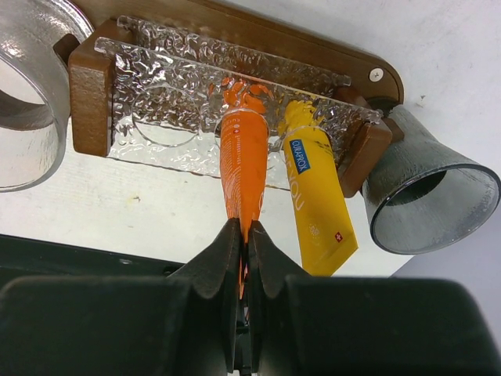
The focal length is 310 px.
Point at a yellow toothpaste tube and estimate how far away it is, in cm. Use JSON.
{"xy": [313, 197], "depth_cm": 15.8}
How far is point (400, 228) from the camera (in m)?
0.24
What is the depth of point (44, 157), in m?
0.16
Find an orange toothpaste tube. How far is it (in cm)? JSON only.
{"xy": [243, 168], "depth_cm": 15.1}
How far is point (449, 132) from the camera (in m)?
0.33
